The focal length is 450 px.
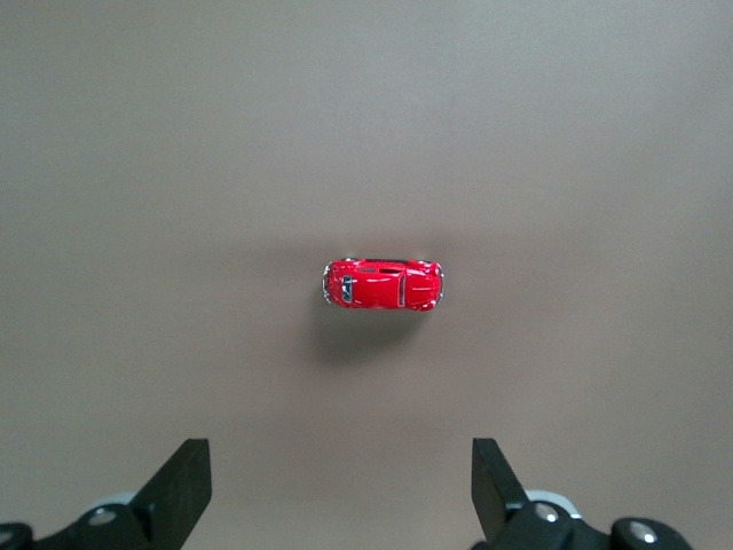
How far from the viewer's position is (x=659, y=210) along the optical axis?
41.4 centimetres

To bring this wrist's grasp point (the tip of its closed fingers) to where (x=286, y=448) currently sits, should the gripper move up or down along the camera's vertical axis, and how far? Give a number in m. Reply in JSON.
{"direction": "down", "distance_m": 0.119}

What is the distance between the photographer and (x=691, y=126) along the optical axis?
15.56 inches

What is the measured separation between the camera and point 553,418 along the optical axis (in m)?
0.467

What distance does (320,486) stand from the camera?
0.488 metres

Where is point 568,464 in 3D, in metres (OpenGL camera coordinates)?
(0.216, -0.201, -0.480)

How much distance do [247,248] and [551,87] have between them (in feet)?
1.021

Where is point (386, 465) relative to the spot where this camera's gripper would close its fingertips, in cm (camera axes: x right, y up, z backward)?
(2.8, -14.0, -31.7)

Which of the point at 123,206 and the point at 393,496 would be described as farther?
the point at 393,496

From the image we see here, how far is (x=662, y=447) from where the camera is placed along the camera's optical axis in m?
0.475

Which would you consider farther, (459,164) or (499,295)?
(499,295)

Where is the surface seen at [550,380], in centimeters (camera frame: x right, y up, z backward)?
(18.6, -10.4, -45.7)

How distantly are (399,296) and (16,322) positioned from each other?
386mm

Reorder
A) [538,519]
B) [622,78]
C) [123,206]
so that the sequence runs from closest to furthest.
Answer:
[538,519]
[622,78]
[123,206]

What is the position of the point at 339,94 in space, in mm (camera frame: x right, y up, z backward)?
(-27, 163, -390)

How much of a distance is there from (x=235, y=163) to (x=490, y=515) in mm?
365

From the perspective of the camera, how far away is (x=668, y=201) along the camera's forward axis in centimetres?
41.1

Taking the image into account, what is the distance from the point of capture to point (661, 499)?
49.0 centimetres

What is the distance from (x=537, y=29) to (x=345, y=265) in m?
0.262

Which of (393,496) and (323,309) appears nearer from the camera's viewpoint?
(323,309)

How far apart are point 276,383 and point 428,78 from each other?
32.7cm

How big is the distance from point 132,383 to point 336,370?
0.213 m

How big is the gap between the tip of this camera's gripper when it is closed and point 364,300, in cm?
23.5

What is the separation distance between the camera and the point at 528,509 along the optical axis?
0.107 metres

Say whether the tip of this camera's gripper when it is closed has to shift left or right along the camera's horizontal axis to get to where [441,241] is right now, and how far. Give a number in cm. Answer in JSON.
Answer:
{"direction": "right", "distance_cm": 7.8}

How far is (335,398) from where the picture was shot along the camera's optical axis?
462 mm

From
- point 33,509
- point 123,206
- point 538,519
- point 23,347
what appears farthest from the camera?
point 33,509
